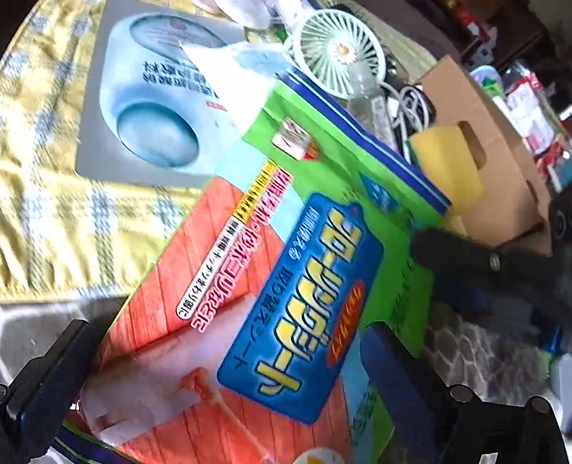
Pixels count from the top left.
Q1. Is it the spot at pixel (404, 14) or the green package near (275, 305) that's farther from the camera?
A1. Farther: the spot at pixel (404, 14)

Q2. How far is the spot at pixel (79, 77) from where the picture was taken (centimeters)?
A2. The spot at pixel (79, 77) sits about 13.2 centimeters away.

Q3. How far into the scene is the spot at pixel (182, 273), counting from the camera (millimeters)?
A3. The camera is 117 millimeters from the spot at pixel (182, 273).

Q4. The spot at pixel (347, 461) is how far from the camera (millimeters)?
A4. 128 millimeters, roughly.

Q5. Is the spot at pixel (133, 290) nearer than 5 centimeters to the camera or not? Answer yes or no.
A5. no

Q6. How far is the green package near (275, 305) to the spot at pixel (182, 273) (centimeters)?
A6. Just about 3.9 centimeters.

